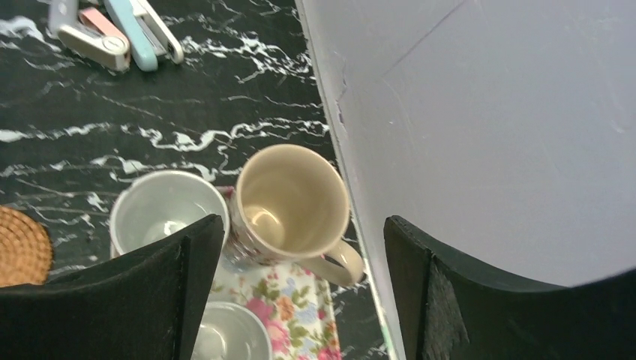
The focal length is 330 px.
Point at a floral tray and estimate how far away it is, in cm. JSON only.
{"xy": [296, 304], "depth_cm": 36.0}
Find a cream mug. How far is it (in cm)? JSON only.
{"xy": [289, 199], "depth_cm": 33.8}
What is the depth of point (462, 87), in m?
0.311
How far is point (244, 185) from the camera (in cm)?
25.8
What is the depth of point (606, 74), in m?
0.217
